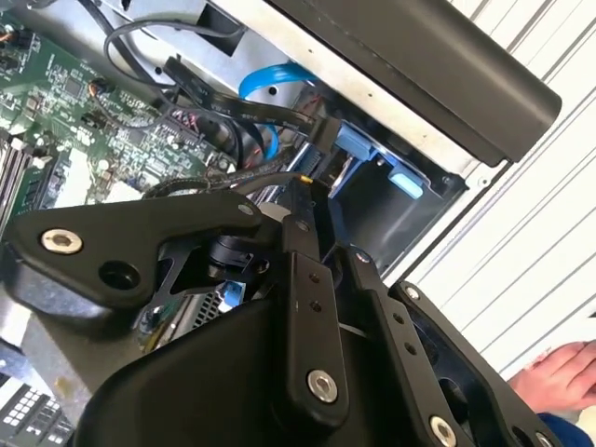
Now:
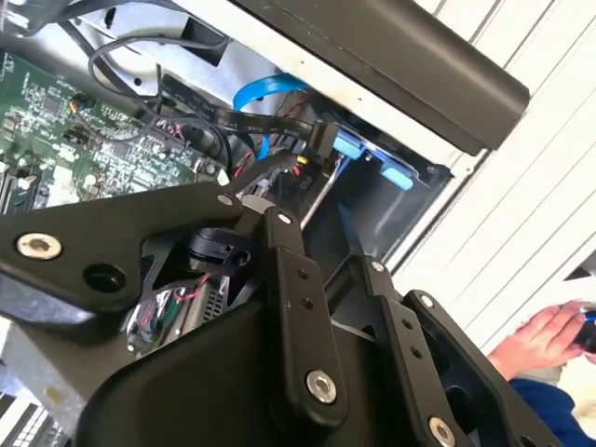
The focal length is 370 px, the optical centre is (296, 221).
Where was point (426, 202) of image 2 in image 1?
[436, 214]
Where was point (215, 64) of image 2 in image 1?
[229, 54]
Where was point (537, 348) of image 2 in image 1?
[557, 386]
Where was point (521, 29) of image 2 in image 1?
[562, 42]
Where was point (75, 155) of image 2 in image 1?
[91, 140]
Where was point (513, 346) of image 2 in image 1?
[530, 381]
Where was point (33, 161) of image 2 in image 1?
[51, 142]
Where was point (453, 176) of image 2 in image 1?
[467, 188]
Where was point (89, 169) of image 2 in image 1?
[104, 153]
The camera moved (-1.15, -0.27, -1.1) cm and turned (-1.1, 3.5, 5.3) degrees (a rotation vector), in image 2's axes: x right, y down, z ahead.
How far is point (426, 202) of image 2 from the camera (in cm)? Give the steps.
Match in image 1: (436, 214)
Lens distortion: small
With the camera's turn undone = (436, 214) rotated by (1.1, -3.5, -5.3) degrees = (409, 195)
Parallax in x = 409 - 426 = -17 px
Pixels from centre = 409 - 296 = 113 px
Depth = (focal length * move right - pixels from centre * move ahead) / parallax = (370 * (-1.15) - 113 * (-1.1)) / (-17) = (-425.5 - (-124.3)) / (-17) = -301.2 / (-17) = 17.7 cm
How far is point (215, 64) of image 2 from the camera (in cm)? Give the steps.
Match in image 1: (229, 54)
Lens distortion: small
With the camera's turn undone = (229, 54) rotated by (1.1, -3.5, -5.3) degrees = (189, 51)
Parallax in x = 189 - 215 = -26 px
Pixels from centre = 189 - 296 = -107 px
Depth = (focal length * move right - pixels from centre * move ahead) / parallax = (370 * (-1.15) - (-107) * (-1.1)) / (-26) = (-425.5 - 117.7) / (-26) = -543.2 / (-26) = 20.9 cm
